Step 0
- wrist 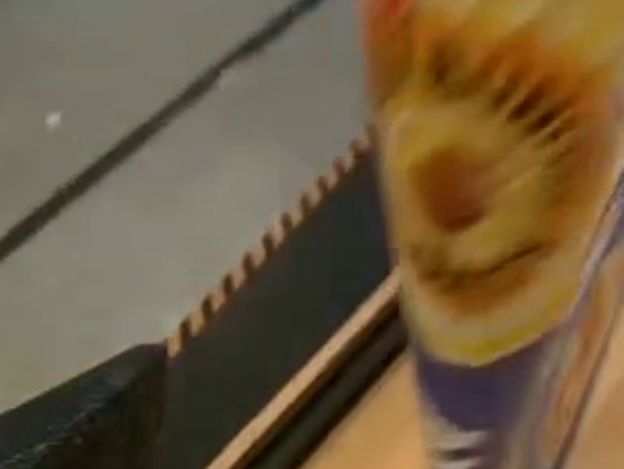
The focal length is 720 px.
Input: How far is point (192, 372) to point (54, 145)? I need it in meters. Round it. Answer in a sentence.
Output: Measured point to point, point (192, 372) and point (54, 145) are 1.7 meters apart.
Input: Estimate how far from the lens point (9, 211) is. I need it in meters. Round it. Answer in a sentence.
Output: Seen from the camera, point (9, 211) lies at a depth of 1.8 meters.
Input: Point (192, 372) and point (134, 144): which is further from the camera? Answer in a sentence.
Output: Comparing how far point (192, 372) and point (134, 144) are from the camera, the farther is point (134, 144).
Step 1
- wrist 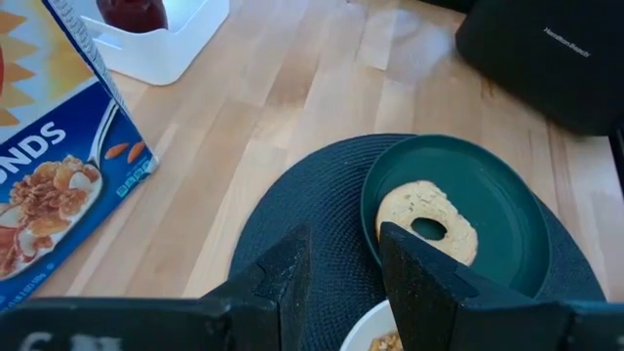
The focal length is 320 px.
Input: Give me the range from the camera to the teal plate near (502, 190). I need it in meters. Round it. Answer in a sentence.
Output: From the viewpoint of this photo, the teal plate near (502, 190) is 0.4 meters away.
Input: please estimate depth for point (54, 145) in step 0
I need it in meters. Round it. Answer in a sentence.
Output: Point (54, 145) in step 0 lies at roughly 1.9 meters from the camera.
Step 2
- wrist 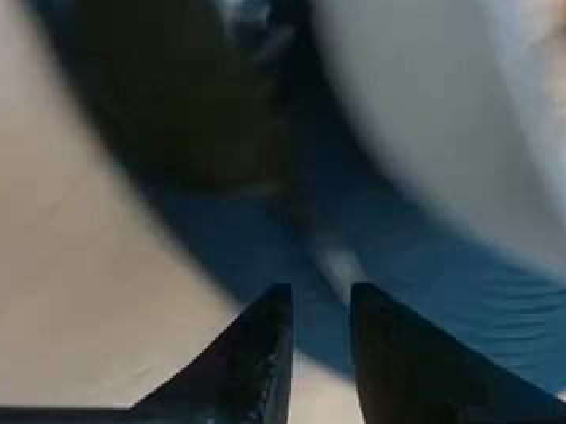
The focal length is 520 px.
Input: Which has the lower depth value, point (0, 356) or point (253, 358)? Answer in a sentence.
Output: Between point (0, 356) and point (253, 358), the one more in the foreground is point (253, 358).
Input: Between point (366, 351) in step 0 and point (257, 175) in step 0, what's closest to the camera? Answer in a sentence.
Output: Measured from the camera, the closer of point (366, 351) in step 0 and point (257, 175) in step 0 is point (366, 351) in step 0.
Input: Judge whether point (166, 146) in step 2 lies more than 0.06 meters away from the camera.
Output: yes
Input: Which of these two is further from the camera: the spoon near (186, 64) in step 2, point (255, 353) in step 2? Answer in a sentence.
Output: Ranking the spoon near (186, 64) in step 2 and point (255, 353) in step 2 by depth, the farther comes out as the spoon near (186, 64) in step 2.
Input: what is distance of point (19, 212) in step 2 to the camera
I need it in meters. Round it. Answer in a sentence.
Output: The distance from the camera to point (19, 212) in step 2 is 0.1 meters.
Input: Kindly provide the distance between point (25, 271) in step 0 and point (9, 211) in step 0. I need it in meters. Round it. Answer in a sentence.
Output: Measured point to point, point (25, 271) in step 0 and point (9, 211) in step 0 are 0.2 meters apart.
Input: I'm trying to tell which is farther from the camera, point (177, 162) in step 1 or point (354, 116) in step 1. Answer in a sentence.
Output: Comparing point (177, 162) in step 1 with point (354, 116) in step 1, the object at greater depth is point (354, 116) in step 1.
